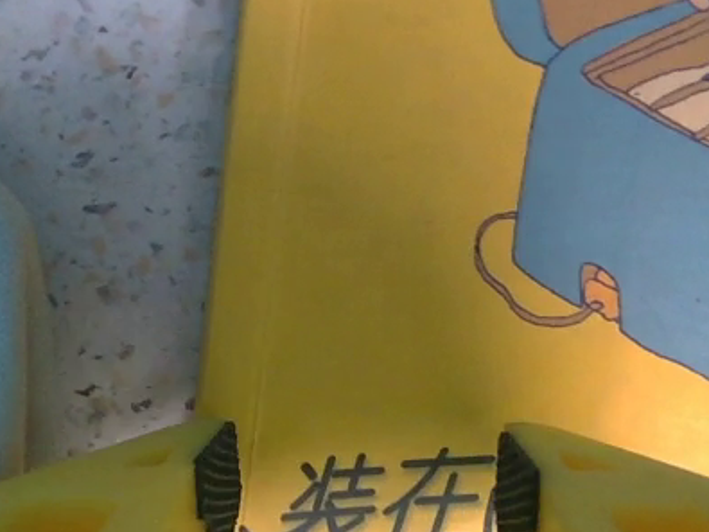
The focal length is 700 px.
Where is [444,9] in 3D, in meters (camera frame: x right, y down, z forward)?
(0.013, -0.037, 0.098)

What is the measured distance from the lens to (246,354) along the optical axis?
0.10 metres

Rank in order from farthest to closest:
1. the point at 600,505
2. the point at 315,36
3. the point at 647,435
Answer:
the point at 647,435 > the point at 315,36 > the point at 600,505

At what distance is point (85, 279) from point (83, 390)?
0.02m

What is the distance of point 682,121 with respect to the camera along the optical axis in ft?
0.35

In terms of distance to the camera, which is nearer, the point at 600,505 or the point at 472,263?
the point at 600,505

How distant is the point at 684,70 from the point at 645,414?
5.5 cm

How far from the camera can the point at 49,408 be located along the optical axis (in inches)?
4.10

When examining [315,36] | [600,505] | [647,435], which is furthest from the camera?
[647,435]

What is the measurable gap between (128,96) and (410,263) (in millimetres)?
48

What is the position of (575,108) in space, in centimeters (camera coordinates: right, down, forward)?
(3.4, -2.4, 10.4)

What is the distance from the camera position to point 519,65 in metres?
0.10

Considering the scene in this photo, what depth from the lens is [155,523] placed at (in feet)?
0.22

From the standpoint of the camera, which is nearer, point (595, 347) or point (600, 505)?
point (600, 505)

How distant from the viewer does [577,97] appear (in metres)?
0.10

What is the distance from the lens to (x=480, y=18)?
9.9 cm

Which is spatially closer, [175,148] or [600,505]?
[600,505]

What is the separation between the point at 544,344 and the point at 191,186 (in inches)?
2.35

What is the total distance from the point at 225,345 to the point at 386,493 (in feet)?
0.11

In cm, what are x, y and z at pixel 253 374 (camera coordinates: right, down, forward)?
(-1.5, 1.6, 10.4)

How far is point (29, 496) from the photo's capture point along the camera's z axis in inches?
2.82

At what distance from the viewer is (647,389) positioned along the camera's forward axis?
4.53 inches

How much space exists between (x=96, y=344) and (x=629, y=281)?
0.08m
